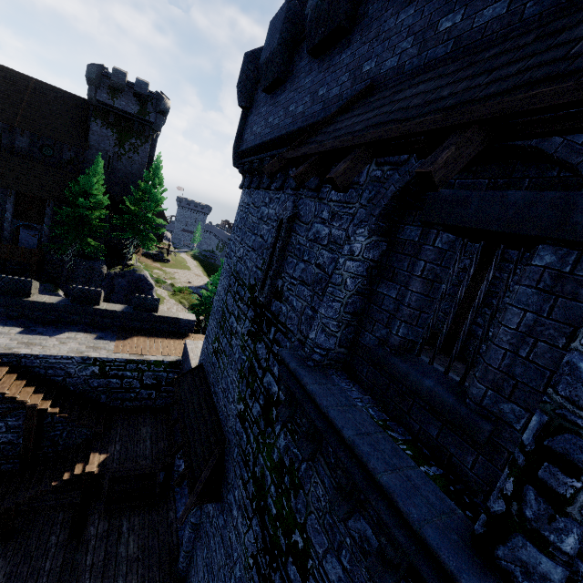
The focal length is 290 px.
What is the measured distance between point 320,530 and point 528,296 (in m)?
4.45

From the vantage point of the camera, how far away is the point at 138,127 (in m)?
33.9

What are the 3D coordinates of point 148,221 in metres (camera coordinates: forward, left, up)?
(31.97, 15.63, 7.64)

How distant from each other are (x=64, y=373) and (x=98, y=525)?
20.9ft

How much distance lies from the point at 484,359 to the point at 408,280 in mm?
1456

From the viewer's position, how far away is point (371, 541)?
3.71m

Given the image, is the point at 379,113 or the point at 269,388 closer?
the point at 379,113

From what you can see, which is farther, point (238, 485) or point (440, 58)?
point (238, 485)

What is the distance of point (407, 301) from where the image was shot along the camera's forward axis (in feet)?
13.9

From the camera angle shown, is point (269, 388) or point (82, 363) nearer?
point (269, 388)

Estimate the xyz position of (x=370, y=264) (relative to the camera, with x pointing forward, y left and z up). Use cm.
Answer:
(482, -130, 44)

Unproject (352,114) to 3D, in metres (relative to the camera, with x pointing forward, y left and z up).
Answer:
(4.32, -0.90, 2.63)

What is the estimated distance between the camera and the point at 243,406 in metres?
7.83

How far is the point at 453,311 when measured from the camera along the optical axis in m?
3.87

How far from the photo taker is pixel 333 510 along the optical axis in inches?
157

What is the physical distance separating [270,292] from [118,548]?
10.5 metres

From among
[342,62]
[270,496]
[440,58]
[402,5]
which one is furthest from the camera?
[270,496]

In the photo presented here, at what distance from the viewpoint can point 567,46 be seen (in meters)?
2.05

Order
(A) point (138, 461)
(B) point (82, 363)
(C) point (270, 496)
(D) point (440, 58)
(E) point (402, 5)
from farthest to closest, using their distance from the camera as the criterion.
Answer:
(B) point (82, 363) > (A) point (138, 461) > (C) point (270, 496) > (E) point (402, 5) > (D) point (440, 58)

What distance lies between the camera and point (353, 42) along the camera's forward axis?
5301 millimetres

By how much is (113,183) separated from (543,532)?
42241 mm

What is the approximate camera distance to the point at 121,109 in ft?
106

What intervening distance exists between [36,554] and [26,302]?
35.1ft
